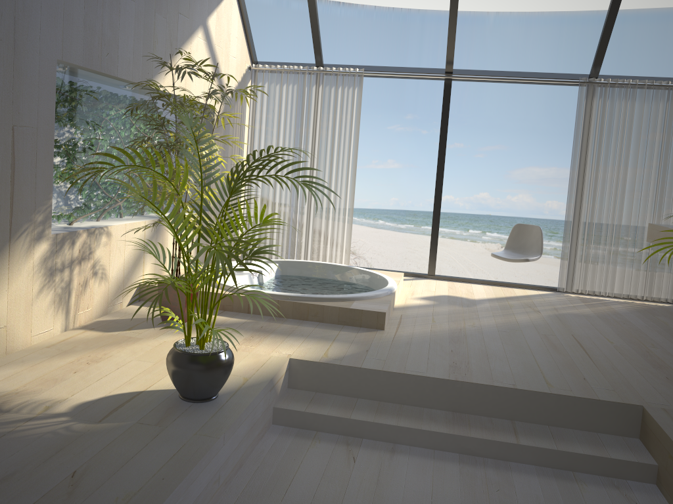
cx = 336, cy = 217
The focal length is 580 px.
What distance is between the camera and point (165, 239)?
182 inches

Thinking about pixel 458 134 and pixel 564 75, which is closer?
pixel 564 75

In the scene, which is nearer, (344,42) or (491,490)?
(491,490)

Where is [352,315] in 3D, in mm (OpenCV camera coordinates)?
(110, 679, 3988)

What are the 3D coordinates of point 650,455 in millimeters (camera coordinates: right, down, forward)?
(1487, 1127, 2751)

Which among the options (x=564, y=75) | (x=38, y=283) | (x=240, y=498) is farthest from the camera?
(x=564, y=75)

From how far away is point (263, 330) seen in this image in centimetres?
374

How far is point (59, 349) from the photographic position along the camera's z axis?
311cm

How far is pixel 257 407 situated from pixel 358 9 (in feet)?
47.8

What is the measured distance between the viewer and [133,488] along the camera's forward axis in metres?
1.87

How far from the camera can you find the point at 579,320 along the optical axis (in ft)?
15.3

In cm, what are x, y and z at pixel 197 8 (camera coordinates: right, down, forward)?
(-115, -173, 482)

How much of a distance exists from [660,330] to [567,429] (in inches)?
81.0

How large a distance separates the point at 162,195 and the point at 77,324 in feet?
5.50

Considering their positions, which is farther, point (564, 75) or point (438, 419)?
point (564, 75)

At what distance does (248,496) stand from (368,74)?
14.6 ft

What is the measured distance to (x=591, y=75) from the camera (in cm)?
559

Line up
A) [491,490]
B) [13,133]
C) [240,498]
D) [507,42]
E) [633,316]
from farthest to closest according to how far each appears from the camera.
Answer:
[507,42], [633,316], [13,133], [491,490], [240,498]

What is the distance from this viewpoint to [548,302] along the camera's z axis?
5.26 meters

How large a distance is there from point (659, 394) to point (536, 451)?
2.83 ft

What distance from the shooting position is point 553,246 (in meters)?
15.4

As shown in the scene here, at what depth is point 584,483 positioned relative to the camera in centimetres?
263

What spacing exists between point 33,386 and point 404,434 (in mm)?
1741
